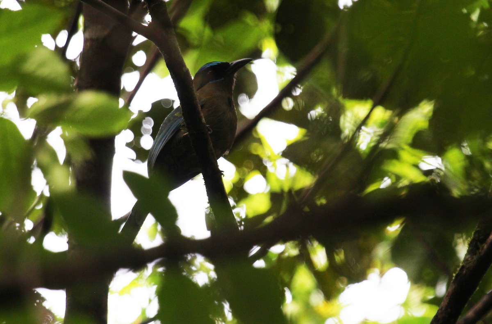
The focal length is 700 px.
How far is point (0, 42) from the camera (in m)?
0.768
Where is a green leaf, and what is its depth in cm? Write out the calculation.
Location: (82, 113)
Edges: (30, 109), (129, 117)
Apparent size = sqrt((129 - 30)^2 + (117 - 109)^2) = 99 px
Actual size: about 11.3 cm
Distance = focal length * actual size / apparent size = 700 * 11.3 / 99 = 79.9 cm
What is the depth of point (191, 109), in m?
1.128
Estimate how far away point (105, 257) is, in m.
0.613
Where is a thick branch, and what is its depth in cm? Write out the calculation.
Location: (258, 236)
Edges: (0, 280), (485, 198)
Apparent size = sqrt((485 - 0)^2 + (280 - 198)^2) = 492 px
Actual size: about 42.1 cm
Distance = focal length * actual size / apparent size = 700 * 42.1 / 492 = 59.9 cm
